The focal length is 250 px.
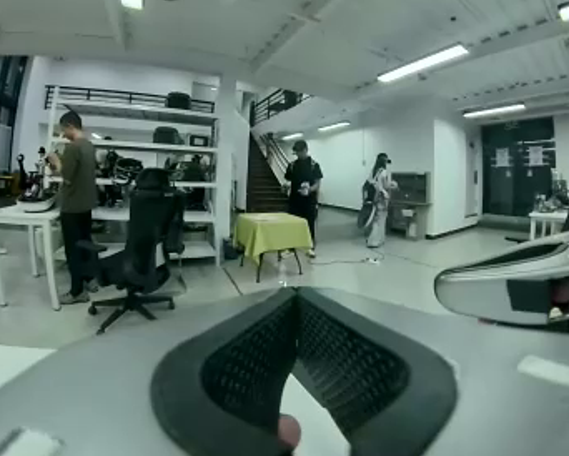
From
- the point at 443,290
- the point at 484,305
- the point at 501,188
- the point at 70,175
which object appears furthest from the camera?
the point at 501,188

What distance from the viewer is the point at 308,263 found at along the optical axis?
3367mm

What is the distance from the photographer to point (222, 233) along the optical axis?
336.8 cm

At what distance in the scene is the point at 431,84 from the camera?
11.699 ft

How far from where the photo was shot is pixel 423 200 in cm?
447.4

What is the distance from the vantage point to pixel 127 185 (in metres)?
2.609

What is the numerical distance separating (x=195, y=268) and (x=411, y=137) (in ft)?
14.779

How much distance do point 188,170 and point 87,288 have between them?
1654 mm

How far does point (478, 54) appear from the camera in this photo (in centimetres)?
219.7

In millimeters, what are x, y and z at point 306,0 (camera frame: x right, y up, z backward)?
(200, 2215, -1828)

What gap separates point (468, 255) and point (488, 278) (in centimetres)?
438.9

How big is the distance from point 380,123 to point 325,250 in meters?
3.181

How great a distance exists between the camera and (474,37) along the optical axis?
2.018 m

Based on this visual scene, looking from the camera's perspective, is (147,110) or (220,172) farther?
(220,172)

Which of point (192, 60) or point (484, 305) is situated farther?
point (192, 60)

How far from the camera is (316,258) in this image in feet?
11.681

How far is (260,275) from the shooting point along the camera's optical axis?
293.3 cm

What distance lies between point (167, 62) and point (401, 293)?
13.544ft

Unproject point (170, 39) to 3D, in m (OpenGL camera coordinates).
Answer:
(-1.561, 2.386, -2.546)

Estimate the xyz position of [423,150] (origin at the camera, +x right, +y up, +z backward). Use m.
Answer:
(2.706, 1.414, -4.287)

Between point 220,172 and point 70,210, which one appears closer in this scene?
point 70,210

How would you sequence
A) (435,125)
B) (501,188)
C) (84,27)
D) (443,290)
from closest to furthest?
(443,290) → (84,27) → (435,125) → (501,188)

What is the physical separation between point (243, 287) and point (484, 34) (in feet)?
13.354
